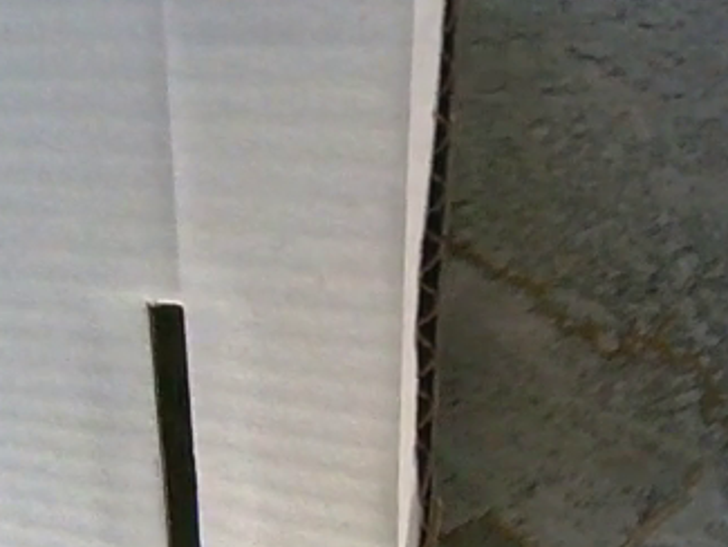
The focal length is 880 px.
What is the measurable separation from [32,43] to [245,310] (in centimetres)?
4.3

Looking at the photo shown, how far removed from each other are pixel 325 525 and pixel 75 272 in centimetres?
4.8

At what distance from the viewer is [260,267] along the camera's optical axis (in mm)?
112

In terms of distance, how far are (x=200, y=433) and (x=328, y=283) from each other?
2.9cm

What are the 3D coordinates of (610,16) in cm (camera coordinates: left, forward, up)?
(-2.8, 10.0, 2.8)

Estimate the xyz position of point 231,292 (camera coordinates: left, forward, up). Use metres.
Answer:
(0.017, 0.114, -0.003)

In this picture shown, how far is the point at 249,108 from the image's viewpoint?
10.9cm

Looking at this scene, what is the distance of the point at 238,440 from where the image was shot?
4.66 inches

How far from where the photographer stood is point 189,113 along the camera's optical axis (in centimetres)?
11.1

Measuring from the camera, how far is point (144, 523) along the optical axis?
0.127m

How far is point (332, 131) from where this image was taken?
0.348 feet

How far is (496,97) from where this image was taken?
10.5 cm

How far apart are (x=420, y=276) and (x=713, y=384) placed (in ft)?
0.124

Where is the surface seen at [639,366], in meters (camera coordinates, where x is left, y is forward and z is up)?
(-0.034, 0.105, -0.011)

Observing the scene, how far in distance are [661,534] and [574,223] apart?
0.042m

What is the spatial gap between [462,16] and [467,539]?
0.220 feet

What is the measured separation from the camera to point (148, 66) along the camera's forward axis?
112 mm

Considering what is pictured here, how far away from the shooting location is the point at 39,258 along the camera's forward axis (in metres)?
0.122
